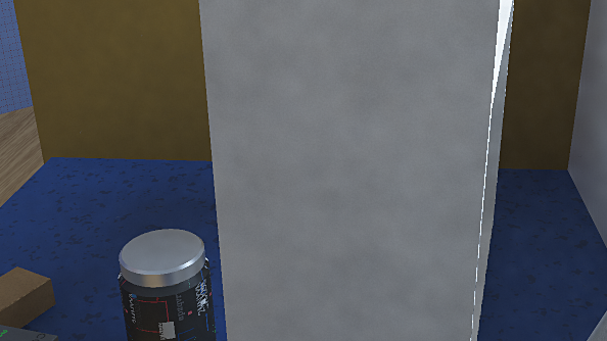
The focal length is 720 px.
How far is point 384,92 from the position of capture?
1.252 ft

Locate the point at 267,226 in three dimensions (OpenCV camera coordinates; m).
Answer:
(-0.022, 0.034, 0.442)

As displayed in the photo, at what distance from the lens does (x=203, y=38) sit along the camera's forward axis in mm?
400

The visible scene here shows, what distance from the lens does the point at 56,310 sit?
0.702 meters

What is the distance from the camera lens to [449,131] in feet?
1.247

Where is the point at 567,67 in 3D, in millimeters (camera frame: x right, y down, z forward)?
(330, -128, 873)

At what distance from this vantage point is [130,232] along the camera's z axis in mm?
826

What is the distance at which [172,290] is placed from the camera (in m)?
0.555

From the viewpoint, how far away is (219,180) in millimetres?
438

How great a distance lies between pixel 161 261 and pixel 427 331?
0.219m

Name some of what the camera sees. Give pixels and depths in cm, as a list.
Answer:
- jar (168, 308): 55.8 cm

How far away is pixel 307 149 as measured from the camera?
0.411 meters

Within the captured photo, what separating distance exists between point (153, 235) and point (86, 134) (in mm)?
443
